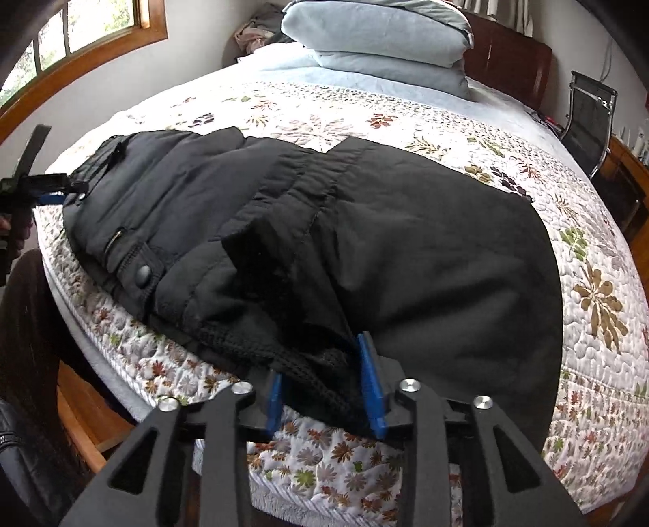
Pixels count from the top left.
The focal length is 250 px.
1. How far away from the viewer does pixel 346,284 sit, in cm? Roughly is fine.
Pixel 346,284 sits about 13 centimeters away.
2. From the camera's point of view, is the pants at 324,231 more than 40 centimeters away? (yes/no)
No.
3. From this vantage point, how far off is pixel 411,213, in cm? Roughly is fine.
14 centimeters.
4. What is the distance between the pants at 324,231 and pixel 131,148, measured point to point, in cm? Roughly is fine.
Around 35 centimeters, point to point.
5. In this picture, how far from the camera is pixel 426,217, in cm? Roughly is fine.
14 centimeters or so.
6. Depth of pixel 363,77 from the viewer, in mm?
Around 688 millimeters.
